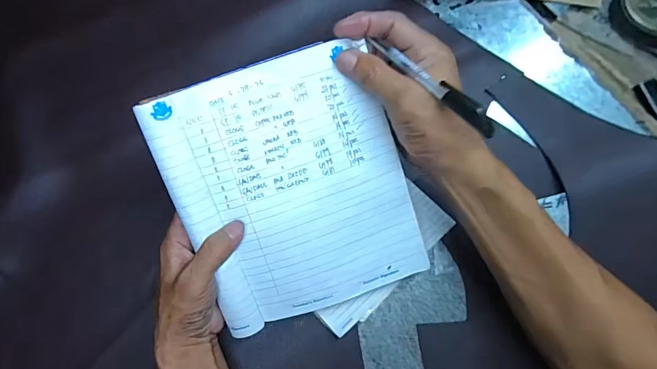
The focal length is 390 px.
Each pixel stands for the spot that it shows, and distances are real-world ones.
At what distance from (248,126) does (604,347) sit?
0.969 ft

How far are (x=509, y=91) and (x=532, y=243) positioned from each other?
200 mm

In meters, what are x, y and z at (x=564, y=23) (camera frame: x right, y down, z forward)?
(0.269, -0.187, 0.482)

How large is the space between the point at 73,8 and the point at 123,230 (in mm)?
258

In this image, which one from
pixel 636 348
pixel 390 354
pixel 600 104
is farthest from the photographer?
pixel 600 104

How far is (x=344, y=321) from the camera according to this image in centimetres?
35.5

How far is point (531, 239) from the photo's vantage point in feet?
0.99

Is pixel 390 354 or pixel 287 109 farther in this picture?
pixel 390 354

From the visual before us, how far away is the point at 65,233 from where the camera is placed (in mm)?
376

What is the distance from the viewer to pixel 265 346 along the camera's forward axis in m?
0.35

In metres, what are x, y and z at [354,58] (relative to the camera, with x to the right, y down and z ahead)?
(0.018, -0.096, 0.296)

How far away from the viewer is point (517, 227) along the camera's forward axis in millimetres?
302

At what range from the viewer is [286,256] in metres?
0.32

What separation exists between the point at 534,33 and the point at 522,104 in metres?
0.09

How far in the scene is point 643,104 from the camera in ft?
1.51

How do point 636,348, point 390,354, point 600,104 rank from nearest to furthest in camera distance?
point 636,348, point 390,354, point 600,104

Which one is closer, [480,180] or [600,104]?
[480,180]

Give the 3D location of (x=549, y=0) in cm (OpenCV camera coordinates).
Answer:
(24.5, -20.7, 46.7)

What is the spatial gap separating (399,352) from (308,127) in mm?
225

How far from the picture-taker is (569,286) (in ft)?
0.97

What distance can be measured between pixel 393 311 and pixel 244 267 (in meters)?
0.15

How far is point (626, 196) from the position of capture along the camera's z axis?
1.327ft
